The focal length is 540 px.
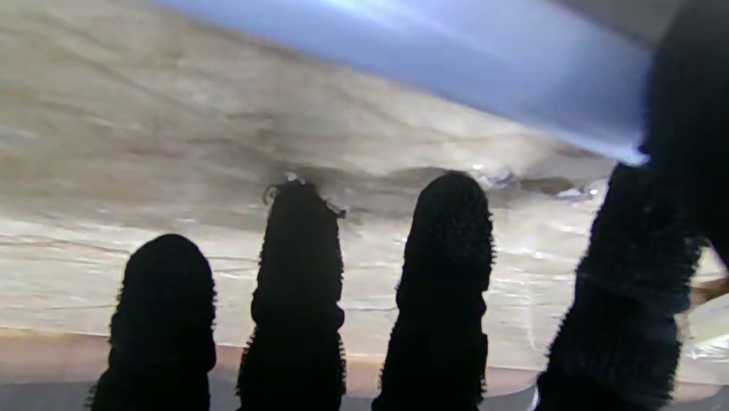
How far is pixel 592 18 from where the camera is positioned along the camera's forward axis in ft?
0.218

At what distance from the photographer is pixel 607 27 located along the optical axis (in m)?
0.068

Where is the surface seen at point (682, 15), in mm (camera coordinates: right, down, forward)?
(38, -23, 65)

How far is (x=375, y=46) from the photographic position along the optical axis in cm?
6.8

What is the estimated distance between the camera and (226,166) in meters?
0.113

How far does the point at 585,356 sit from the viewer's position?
0.304 feet

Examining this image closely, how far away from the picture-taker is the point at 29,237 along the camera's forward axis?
0.163 metres

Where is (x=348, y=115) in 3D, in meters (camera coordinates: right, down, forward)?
(-0.003, -0.015, 0.094)

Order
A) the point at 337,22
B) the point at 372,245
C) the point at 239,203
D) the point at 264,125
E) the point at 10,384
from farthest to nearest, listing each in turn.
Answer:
the point at 10,384 → the point at 372,245 → the point at 239,203 → the point at 264,125 → the point at 337,22

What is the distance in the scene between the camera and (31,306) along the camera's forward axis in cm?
27.3

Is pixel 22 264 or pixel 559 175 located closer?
pixel 559 175

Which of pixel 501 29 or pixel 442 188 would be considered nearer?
pixel 501 29

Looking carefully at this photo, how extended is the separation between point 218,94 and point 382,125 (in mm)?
28

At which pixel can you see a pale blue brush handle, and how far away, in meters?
[369, 0], 0.061 meters

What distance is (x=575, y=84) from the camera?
73mm

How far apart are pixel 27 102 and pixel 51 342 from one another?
341mm

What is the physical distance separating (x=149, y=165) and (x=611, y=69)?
0.089 meters
